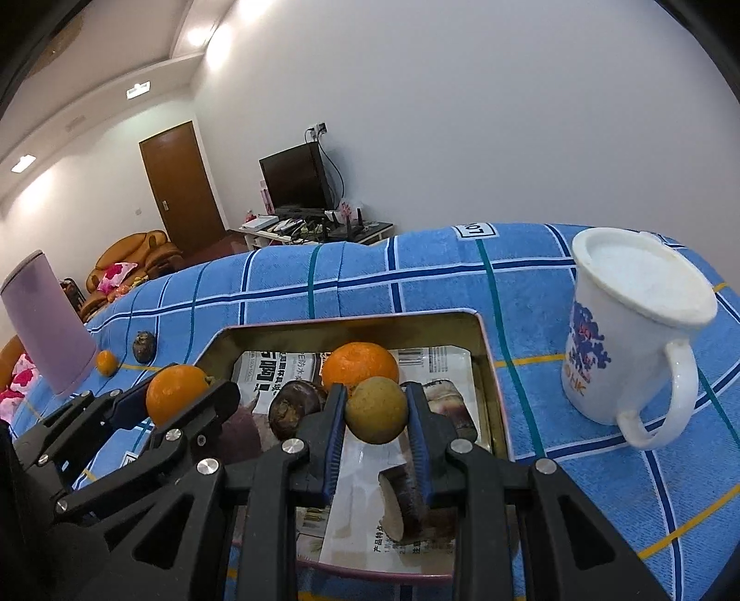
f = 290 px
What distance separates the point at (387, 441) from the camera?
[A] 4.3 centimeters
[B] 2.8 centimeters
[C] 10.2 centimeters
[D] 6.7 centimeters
C
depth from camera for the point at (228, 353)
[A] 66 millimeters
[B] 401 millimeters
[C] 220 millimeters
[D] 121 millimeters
C
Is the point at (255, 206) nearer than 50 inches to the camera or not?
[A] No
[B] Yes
A
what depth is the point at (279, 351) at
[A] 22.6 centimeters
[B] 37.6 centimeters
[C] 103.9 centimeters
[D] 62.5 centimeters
A
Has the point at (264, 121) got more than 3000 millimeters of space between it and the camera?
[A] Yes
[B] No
B
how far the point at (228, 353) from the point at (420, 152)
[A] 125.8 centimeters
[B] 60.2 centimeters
A
